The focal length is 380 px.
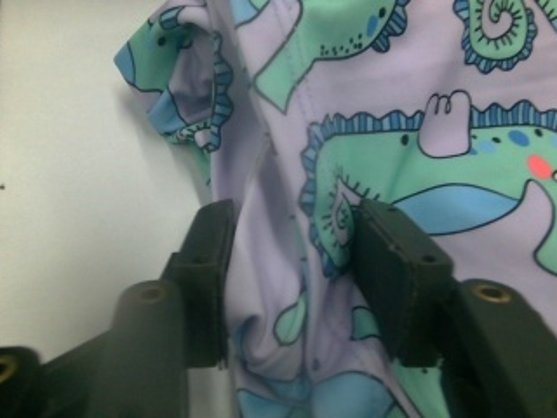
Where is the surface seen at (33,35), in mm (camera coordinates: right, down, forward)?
(-96, -68, 143)

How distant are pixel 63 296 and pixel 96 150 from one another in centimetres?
4.8

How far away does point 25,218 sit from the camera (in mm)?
108

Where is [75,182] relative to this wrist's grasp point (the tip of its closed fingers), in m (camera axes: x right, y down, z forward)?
(-0.067, -0.015, 0.002)

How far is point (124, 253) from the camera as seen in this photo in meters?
0.11

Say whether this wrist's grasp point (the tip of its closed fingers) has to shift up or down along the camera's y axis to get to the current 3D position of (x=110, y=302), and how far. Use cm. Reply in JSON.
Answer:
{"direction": "down", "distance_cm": 1.9}

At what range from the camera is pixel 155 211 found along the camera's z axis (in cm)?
11.4

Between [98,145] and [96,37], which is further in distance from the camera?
[96,37]

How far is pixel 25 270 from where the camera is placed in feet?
0.33

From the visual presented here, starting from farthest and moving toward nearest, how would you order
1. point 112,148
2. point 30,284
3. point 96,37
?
point 96,37, point 112,148, point 30,284

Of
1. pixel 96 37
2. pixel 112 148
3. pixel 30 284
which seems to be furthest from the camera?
pixel 96 37

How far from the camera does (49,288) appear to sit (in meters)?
0.10

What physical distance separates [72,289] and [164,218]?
3.2 cm

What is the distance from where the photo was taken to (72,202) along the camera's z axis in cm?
11.2

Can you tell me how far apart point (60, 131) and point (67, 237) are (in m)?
0.04

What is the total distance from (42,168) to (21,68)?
0.05 metres

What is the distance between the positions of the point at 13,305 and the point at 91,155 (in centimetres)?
5.0

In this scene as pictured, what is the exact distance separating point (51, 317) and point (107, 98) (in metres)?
0.08

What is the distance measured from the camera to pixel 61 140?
0.12 metres

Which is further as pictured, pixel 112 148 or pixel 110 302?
pixel 112 148

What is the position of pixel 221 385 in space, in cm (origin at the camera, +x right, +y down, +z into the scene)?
(-1.3, 4.0, 8.4)

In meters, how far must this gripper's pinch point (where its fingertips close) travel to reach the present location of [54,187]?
0.07

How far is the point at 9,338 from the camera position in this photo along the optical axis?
0.307ft

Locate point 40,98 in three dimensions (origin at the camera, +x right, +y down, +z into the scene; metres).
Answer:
(-0.084, -0.039, 0.129)

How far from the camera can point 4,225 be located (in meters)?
0.11

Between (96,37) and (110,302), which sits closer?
(110,302)
